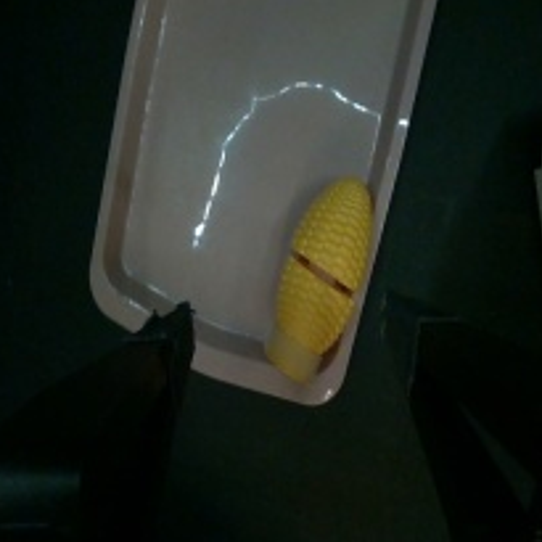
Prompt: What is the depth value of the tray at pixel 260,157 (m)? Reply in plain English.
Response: The depth of the tray at pixel 260,157 is 0.216m.

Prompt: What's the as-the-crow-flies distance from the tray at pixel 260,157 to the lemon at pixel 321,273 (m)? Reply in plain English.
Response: The straight-line distance between the tray at pixel 260,157 and the lemon at pixel 321,273 is 0.061m.

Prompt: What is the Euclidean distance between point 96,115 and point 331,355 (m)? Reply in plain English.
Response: In the real scene, point 96,115 and point 331,355 are separated by 0.162m, point to point.

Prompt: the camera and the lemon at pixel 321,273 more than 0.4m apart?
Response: no

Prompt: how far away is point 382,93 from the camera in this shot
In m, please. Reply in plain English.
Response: From where the picture was taken, point 382,93 is about 0.206m away.

